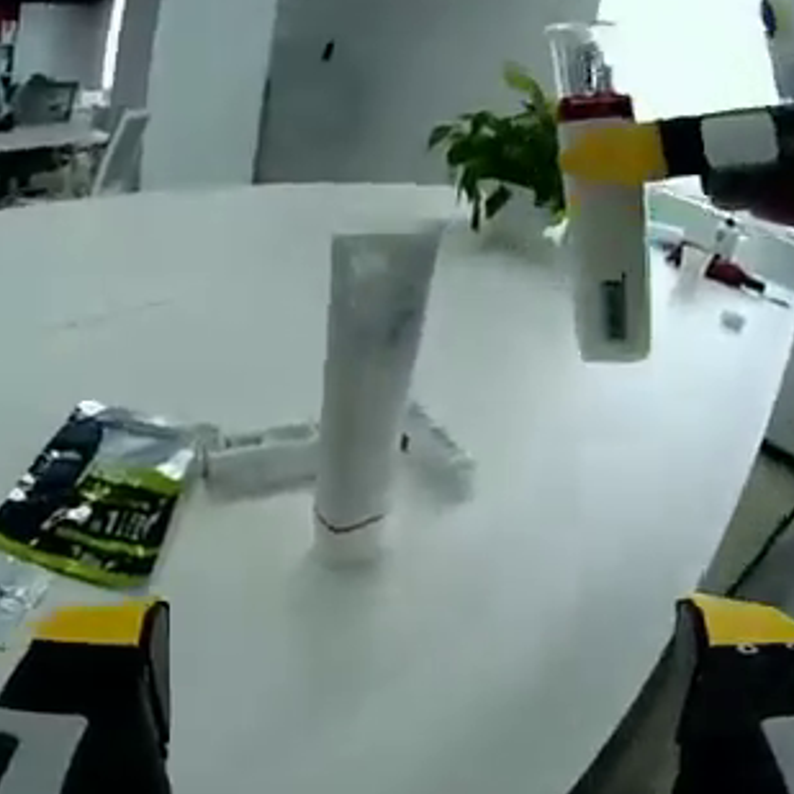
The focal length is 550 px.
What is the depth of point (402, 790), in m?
0.181
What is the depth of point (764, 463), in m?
2.112
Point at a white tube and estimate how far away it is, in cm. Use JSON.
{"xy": [379, 271], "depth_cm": 22.3}
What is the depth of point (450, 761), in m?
0.198
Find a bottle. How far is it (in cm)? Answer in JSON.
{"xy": [602, 211], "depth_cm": 23.4}
